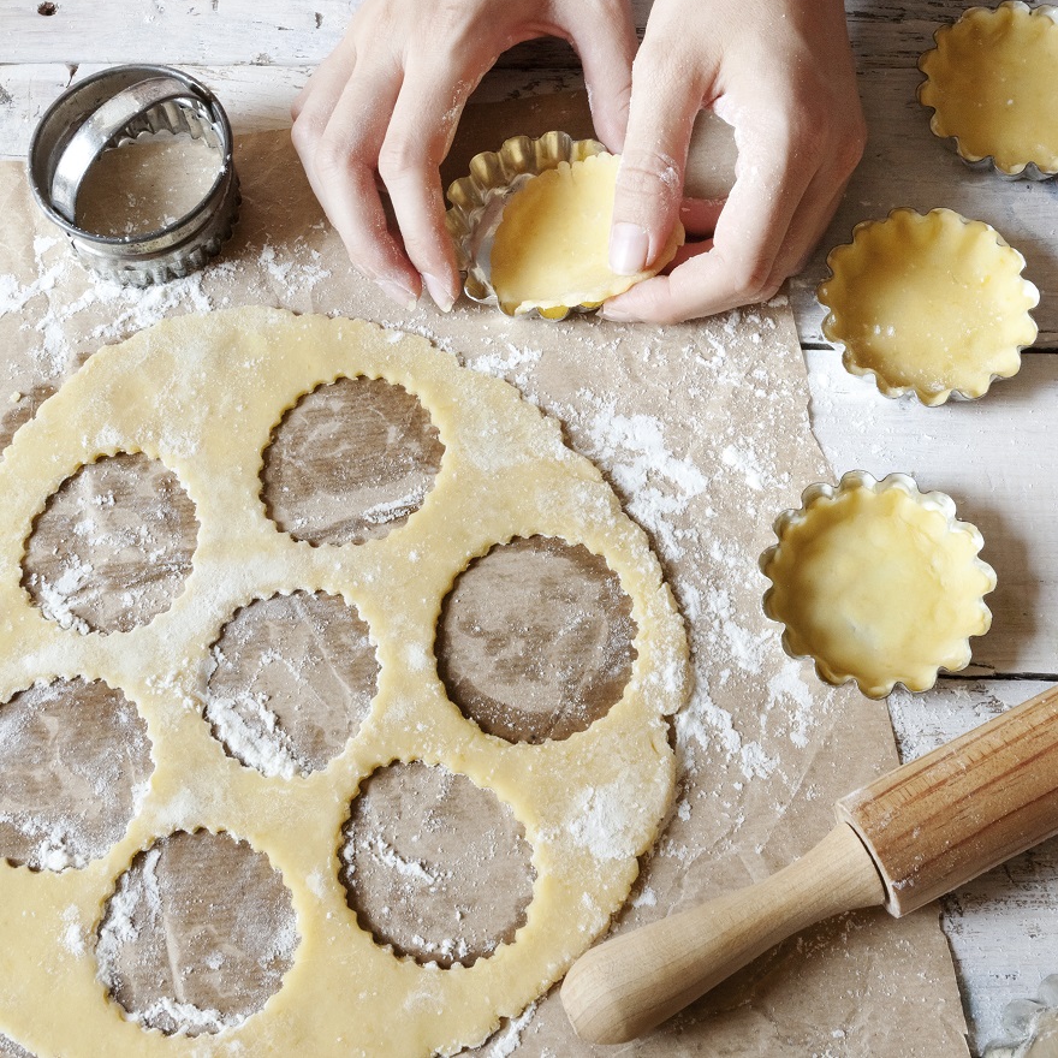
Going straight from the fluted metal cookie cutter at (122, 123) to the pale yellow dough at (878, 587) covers 301 millimeters.
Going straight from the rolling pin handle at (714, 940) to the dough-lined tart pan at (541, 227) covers 243 millimeters.
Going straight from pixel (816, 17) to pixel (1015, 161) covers 91 millimeters.
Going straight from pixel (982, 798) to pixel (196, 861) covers 241 millimeters.
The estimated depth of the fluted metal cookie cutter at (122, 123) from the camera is 589 millimeters.
